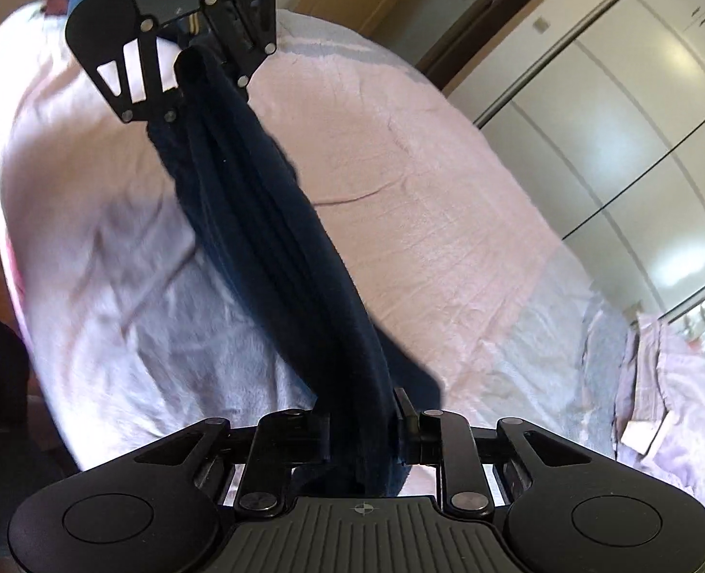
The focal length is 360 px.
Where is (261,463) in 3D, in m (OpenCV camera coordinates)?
(-0.020, 0.037, 0.068)

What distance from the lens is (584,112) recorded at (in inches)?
55.72

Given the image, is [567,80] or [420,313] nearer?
[420,313]

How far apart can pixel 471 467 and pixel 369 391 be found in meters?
0.046

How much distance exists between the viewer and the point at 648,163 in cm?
129.2

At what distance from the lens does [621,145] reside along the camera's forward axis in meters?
1.356

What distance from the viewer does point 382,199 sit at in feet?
1.435

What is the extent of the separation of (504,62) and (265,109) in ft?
5.829

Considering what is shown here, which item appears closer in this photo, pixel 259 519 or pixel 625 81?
pixel 259 519

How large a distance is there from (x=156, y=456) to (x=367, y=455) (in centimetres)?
6.5

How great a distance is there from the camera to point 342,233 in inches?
13.84

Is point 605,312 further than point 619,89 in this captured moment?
No

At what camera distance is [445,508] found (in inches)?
2.13

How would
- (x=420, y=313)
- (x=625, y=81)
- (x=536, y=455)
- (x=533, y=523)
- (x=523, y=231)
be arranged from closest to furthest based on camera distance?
(x=533, y=523) < (x=536, y=455) < (x=420, y=313) < (x=523, y=231) < (x=625, y=81)

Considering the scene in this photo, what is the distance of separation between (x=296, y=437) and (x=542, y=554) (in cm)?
6.5

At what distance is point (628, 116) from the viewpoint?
1.276 metres

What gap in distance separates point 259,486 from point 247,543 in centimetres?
1.6

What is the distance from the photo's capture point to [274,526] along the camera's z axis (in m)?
0.048

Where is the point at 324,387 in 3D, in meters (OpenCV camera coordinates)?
(-0.009, 0.032, 0.111)

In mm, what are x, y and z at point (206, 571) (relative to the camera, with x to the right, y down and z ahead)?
(-22, 40, 36)

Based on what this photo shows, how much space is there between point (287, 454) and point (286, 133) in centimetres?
40.0

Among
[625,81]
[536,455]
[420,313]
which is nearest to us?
[536,455]

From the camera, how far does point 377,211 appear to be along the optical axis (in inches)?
16.27
